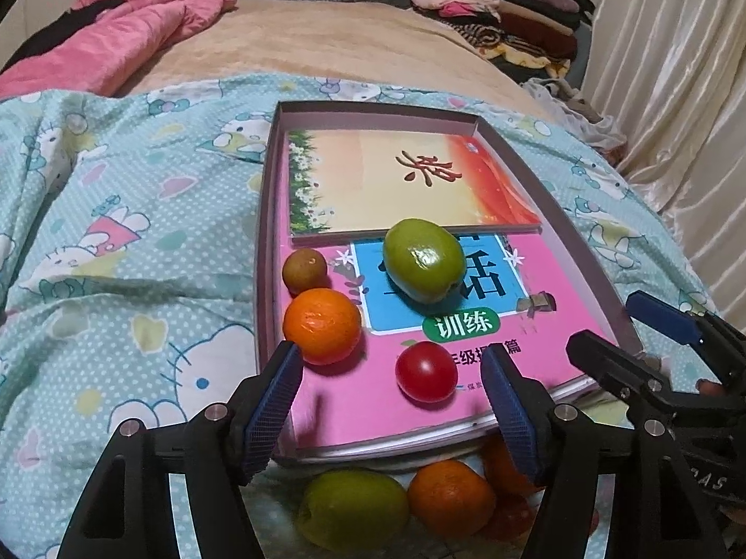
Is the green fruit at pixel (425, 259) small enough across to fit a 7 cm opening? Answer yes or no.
Yes
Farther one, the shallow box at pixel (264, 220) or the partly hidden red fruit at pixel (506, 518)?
That would be the shallow box.
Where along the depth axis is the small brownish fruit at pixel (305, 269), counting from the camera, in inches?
Its depth is about 6.5 in.
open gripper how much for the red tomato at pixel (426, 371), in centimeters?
I'd put it at 2.8 cm.
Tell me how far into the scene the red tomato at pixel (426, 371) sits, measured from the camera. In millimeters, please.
Its depth is about 141 mm.
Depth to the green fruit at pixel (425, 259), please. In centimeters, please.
The camera is 17.2 cm from the green fruit at pixel (425, 259).
